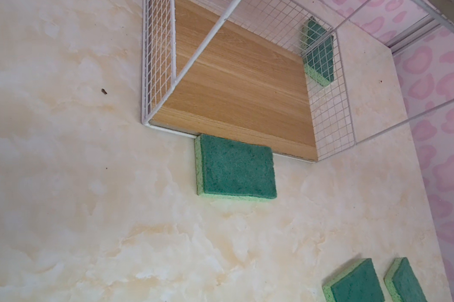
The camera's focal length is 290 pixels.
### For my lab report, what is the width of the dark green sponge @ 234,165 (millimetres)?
73 millimetres wide.

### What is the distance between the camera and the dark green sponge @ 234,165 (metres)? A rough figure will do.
Looks like 0.37 metres.

